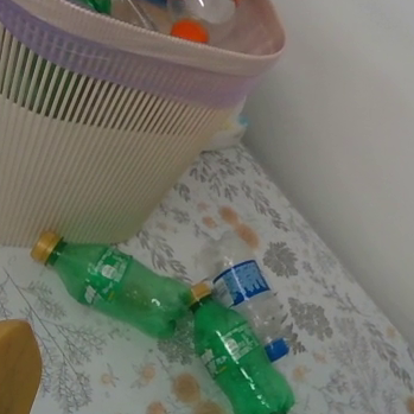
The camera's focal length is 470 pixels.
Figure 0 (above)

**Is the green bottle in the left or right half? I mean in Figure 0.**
left

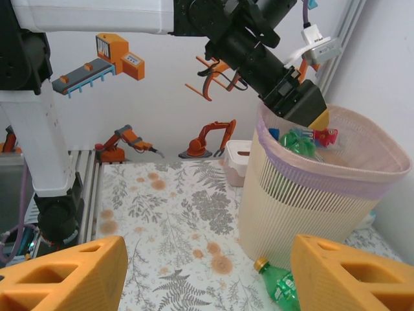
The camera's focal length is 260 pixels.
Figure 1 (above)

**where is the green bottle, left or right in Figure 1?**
right

